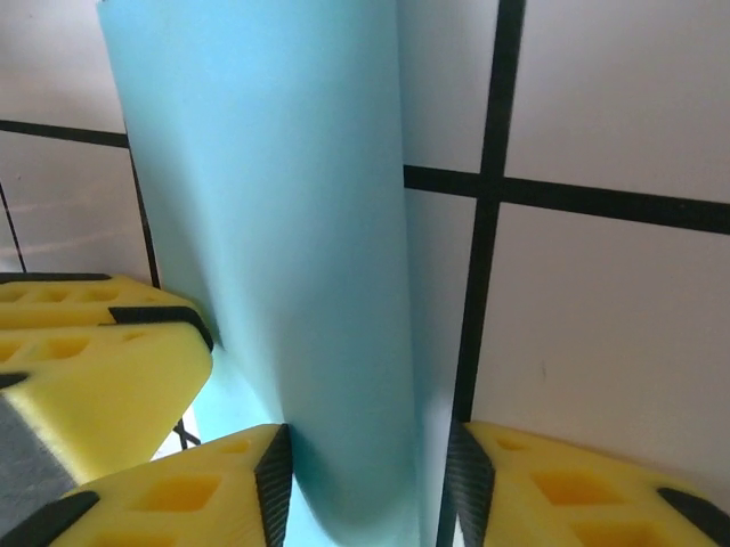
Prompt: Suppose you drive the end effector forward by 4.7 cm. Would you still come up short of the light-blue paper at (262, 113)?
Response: no

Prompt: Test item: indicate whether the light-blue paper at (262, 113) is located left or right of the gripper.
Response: left

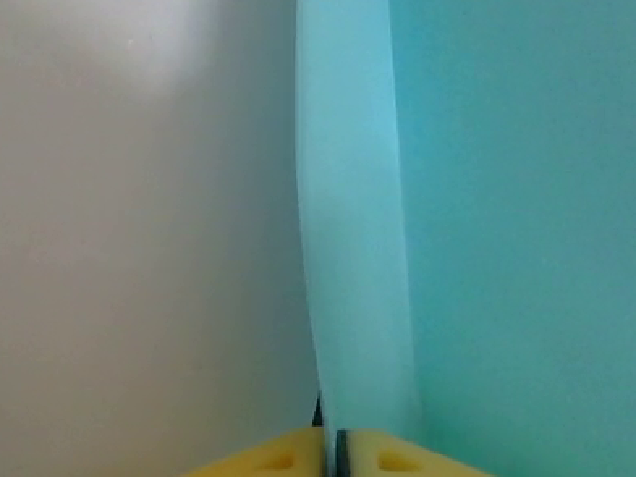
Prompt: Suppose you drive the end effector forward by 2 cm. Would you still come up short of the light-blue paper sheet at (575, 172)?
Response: yes

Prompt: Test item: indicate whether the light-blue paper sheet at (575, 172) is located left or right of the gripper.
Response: right

